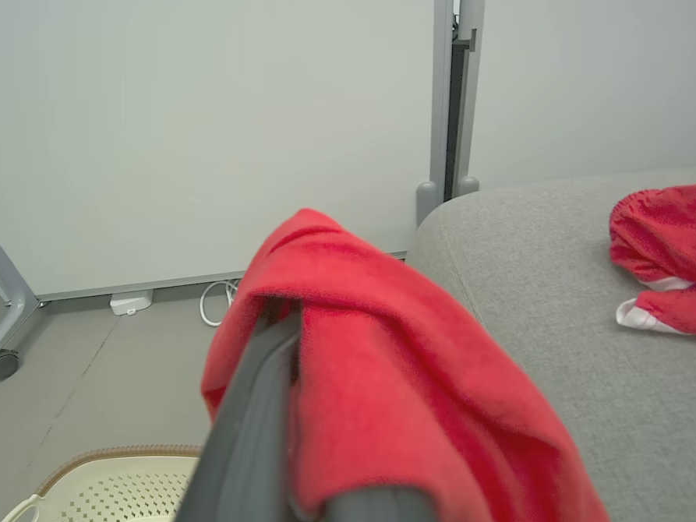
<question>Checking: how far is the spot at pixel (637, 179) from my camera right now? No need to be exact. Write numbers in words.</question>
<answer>four hundred fifty-eight millimetres</answer>
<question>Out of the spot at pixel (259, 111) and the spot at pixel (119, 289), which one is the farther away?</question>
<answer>the spot at pixel (119, 289)</answer>
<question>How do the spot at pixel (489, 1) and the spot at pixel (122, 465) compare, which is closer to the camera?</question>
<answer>the spot at pixel (122, 465)</answer>
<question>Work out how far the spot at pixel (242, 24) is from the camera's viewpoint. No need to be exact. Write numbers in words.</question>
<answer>five hundred sixty millimetres</answer>
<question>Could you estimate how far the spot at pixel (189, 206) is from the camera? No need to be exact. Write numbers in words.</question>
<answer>seven hundred thirty-two millimetres</answer>
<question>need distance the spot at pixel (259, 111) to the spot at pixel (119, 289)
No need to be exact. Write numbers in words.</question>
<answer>five hundred thirty-six millimetres</answer>
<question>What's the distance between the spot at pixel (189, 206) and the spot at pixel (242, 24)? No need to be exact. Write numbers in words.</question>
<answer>three hundred forty-six millimetres</answer>
